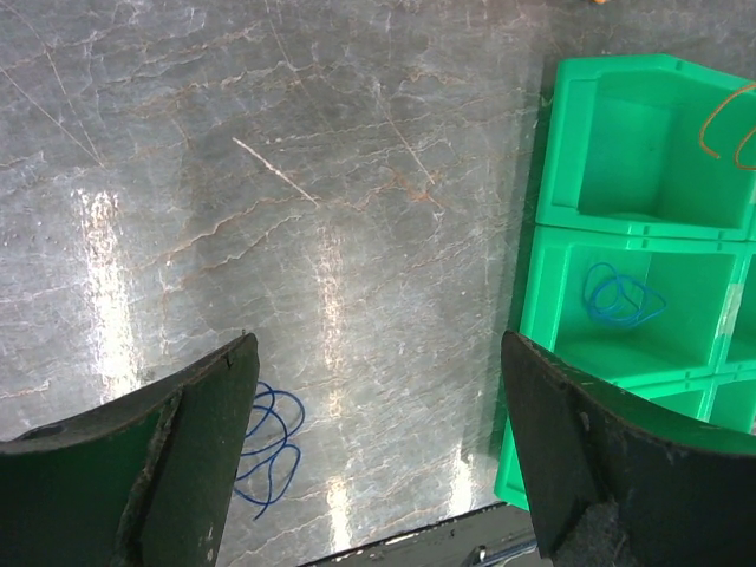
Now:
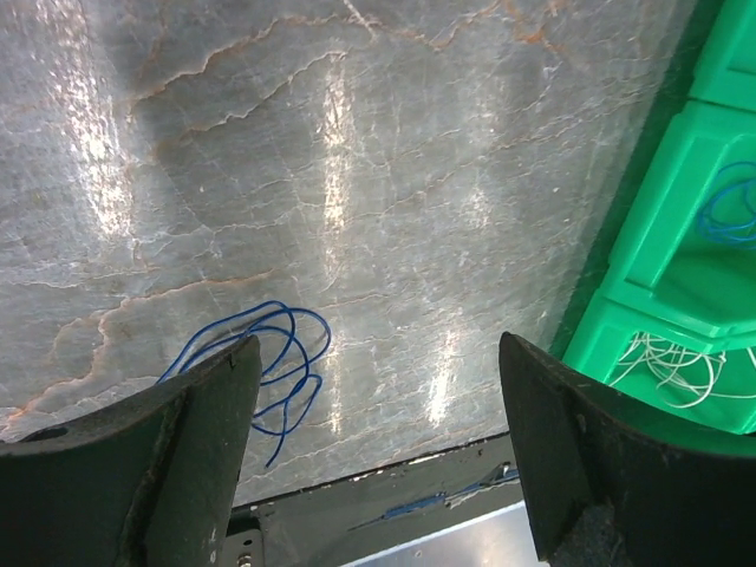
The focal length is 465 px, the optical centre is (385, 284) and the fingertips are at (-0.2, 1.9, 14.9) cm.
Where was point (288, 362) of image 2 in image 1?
[272, 436]
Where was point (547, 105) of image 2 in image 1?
[442, 236]
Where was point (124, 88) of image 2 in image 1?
[167, 245]
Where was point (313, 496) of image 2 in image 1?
out of view
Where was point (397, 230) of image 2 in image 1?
[347, 328]
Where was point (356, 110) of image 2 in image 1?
[309, 249]
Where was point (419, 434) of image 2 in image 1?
[391, 510]
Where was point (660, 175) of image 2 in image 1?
[532, 275]
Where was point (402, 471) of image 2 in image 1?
[380, 552]
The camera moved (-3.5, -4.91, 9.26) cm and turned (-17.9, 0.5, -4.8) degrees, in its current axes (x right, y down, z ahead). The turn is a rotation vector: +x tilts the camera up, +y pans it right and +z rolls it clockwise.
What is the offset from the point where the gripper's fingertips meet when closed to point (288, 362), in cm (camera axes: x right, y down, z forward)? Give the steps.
Same point in image 1: (272, 436)
Lens distortion: small
With the camera's turn undone = (272, 436) rotated by (17.9, -0.5, 4.8) degrees = (267, 276)
Parallax in y = 276 - 362 = -86 px
Pixels from centre = 276 - 284 = -8 px
Depth = (focal length × move down - pixels from centre × move ahead) / parallax = (465 × (-4.91) - (-8) × 9.26) / (-86) = (-2283.15 - (-74.08)) / (-86) = -2209.07 / (-86) = 25.7 cm
Right of the camera = (x - centre x) × depth / focal length = (288 - 385) × 25.7 / 465 = -5.4 cm
Down from the camera = (y - centre y) × depth / focal length = (362 - 284) × 25.7 / 465 = 4.3 cm
From the fingertips = (right, down, depth) - fingertips = (-5.4, 4.3, 25.7) - (-0.2, 1.9, 14.9) = (-5.2, 2.4, 10.8) cm
Would the fingertips close on that exact spot? no
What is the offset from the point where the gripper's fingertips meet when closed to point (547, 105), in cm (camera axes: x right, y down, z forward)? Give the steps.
Same point in image 1: (442, 236)
Lens distortion: small
With the camera's turn undone = (442, 236) rotated by (17.9, -0.5, 4.8) degrees = (453, 85)
Parallax in x = 453 - 547 = -94 px
Pixels from centre = 453 - 385 = 68 px
Depth = (focal length × move right - pixels from centre × move ahead) / parallax = (465 × (-3.5) - 68 × 9.26) / (-94) = (-1627.5 - 629.68) / (-94) = -2257.18 / (-94) = 24.0 cm
Right of the camera ≈ 8.5 cm
Down from the camera ≈ -9.3 cm
From the fingertips = (right, down, depth) - fingertips = (8.5, -9.3, 24.0) - (-0.2, 1.9, 14.9) = (8.7, -11.2, 9.1) cm
Would the fingertips close on that exact spot? no
